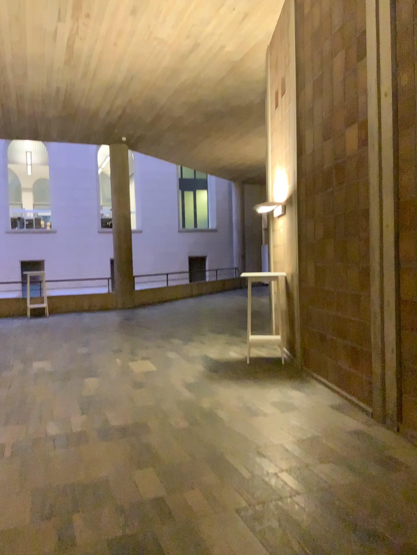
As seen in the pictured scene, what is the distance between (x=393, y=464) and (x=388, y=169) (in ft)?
7.06

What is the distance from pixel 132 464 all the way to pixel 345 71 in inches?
147

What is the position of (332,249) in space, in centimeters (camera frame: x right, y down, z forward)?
(128, -23, 475)

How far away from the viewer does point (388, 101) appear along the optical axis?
3.54 metres

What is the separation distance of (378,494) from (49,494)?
1927 millimetres

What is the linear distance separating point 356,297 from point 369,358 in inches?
22.6

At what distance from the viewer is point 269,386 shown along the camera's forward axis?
4.88 m

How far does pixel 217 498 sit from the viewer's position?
2670 millimetres

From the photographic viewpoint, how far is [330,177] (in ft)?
15.4

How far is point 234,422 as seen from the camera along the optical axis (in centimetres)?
387

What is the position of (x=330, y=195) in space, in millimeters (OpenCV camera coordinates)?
(1249, -779, 4727)

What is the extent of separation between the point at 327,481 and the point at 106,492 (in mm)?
1346

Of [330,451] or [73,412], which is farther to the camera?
[73,412]

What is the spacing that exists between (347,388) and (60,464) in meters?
2.68

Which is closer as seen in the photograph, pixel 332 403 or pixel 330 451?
pixel 330 451

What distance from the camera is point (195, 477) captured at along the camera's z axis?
9.63 ft

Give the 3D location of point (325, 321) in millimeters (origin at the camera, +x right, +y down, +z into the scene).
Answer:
(1260, 528, 4945)

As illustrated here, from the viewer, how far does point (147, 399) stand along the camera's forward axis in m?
4.52

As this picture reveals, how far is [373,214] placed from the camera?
380 centimetres

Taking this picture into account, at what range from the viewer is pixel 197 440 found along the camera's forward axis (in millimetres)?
3521
